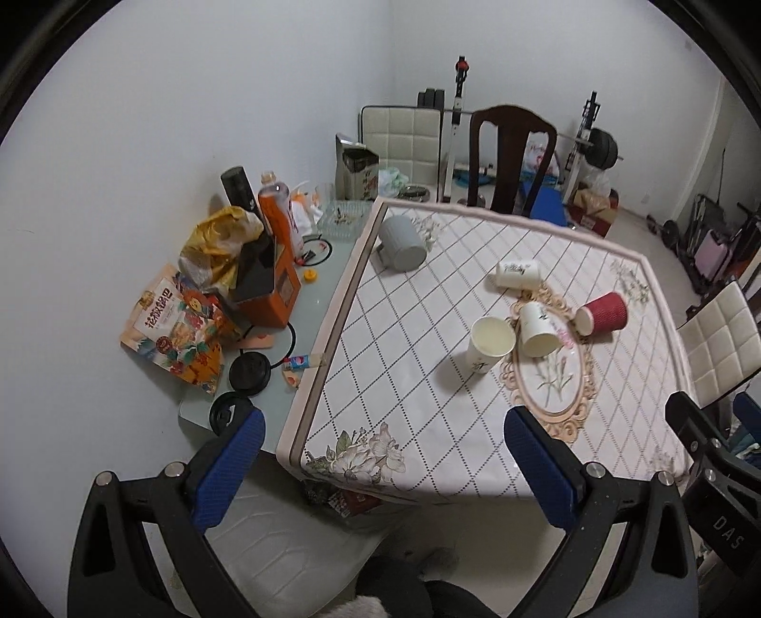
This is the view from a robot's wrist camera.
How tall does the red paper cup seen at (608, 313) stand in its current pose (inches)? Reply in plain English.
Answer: It stands 3.1 in high.
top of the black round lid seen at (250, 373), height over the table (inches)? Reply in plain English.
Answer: Its top is 0.6 in up.
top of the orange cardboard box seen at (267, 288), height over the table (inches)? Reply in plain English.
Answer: It reaches 5.1 in.
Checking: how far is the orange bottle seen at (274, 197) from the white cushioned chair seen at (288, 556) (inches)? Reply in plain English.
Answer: About 28.6 in, straight-line.
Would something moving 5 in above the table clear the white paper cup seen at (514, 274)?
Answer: yes
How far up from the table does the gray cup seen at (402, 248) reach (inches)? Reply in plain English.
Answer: I'd say 3.3 in.
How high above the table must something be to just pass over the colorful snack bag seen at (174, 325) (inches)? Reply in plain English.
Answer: Its top is 7.4 in up.
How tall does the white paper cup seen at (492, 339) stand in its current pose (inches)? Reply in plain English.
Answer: I'd say 3.5 in.
